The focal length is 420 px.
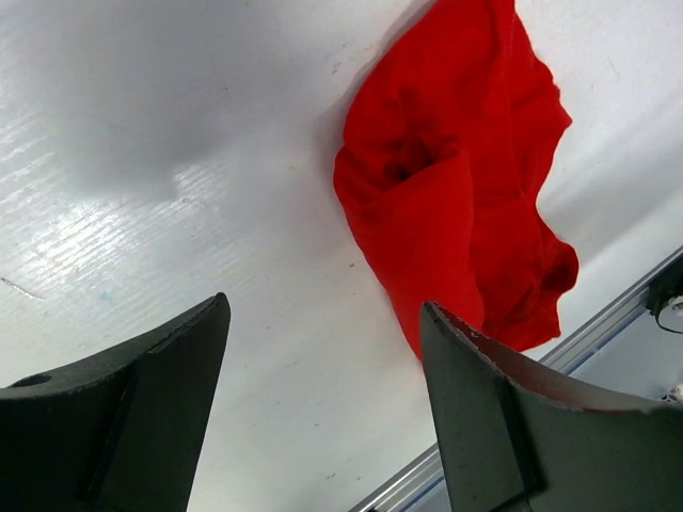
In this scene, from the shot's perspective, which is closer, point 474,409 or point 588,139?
point 474,409

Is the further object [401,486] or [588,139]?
[401,486]

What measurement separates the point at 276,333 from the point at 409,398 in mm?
169

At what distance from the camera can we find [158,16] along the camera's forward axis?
14.4 cm

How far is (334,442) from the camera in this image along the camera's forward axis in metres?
0.34

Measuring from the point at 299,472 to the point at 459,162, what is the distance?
27.7 cm

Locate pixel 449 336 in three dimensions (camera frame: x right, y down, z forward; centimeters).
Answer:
(2.9, 2.1, 11.1)

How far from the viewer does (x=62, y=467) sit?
0.208 feet

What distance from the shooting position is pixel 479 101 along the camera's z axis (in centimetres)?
22.1

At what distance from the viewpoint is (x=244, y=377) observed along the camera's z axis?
0.839ft

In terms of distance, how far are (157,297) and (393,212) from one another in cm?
12.1

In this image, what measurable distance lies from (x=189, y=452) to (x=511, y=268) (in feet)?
0.85

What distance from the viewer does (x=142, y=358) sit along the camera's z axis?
0.289 feet

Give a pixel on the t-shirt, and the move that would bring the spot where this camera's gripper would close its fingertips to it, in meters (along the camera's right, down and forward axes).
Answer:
(447, 204), offset (0.060, -0.045, 0.059)

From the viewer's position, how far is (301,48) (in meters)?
0.17

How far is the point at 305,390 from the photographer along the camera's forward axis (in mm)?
291

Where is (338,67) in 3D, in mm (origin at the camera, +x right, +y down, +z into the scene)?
(0, -84, 184)

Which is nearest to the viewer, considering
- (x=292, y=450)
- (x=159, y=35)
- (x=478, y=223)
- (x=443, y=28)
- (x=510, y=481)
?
(x=510, y=481)
